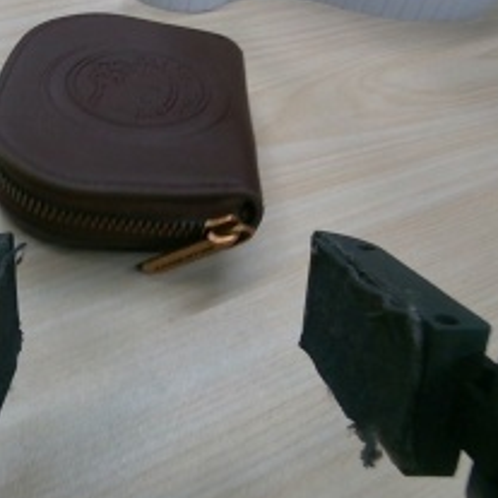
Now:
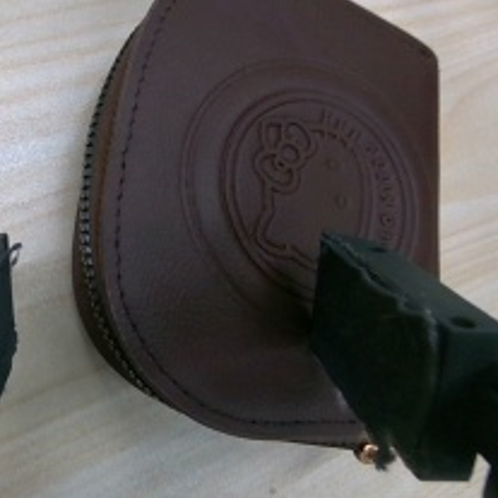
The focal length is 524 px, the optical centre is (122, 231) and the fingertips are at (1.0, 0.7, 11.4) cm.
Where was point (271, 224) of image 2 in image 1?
[109, 101]
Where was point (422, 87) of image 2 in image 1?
[222, 49]
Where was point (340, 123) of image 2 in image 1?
[155, 60]
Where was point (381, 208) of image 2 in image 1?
[187, 91]
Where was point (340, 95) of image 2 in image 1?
[154, 50]
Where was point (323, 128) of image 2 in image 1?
[141, 62]
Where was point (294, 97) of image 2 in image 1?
[118, 51]
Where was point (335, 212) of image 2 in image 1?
[152, 92]
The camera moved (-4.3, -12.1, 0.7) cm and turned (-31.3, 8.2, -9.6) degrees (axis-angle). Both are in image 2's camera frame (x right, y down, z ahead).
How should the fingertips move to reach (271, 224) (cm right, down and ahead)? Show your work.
Match in image 1: (109, 101)
Lens distortion: small
Without the rotation = (109, 101) rotated by (31.3, -8.2, 9.6) degrees = (74, -310)
Disparity in y = -310 − 224 = -534 px
Pixels from centre = -310 − 231 = -541 px
Depth = (focal length × move down − pixels from centre × move ahead) ÷ disparity = (524 × (-12.1) − (-541) × 0.7) ÷ (-534) = (-6340.4 − (-378.7)) ÷ (-534) = -5961.7 ÷ (-534) = 11.2 cm
Right of the camera = (x − centre x) × depth ÷ focal length = (271 − 122) × 11.2 ÷ 524 = 3.2 cm
Down from the camera = (y − centre y) × depth ÷ focal length = (224 − 231) × 11.2 ÷ 524 = -0.1 cm
Offset = (right, down, depth) − fingertips = (3.2, -0.1, 11.2) − (1.0, 0.7, 11.4) = (2.2, -0.8, -0.2) cm
Between the fingers? maybe
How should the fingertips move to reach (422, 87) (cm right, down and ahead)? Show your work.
Match in image 1: (222, 49)
Lens distortion: small
Without the rotation = (222, 49) rotated by (31.3, -8.2, 9.6) degrees = (244, -361)
Disparity in y = -361 − 87 = -448 px
Pixels from centre = -361 − 231 = -592 px
Depth = (focal length × move down − pixels from centre × move ahead) ÷ disparity = (524 × (-12.1) − (-592) × 0.7) ÷ (-448) = (-6340.4 − (-414.4)) ÷ (-448) = -5926 ÷ (-448) = 13.2 cm
Right of the camera = (x − centre x) × depth ÷ focal length = (422 − 122) × 13.2 ÷ 524 = 7.6 cm
Down from the camera = (y − centre y) × depth ÷ focal length = (87 − 231) × 13.2 ÷ 524 = -3.6 cm
Offset = (right, down, depth) − fingertips = (7.6, -3.6, 13.2) − (1.0, 0.7, 11.4) = (6.6, -4.3, 1.8) cm
Between the fingers? no
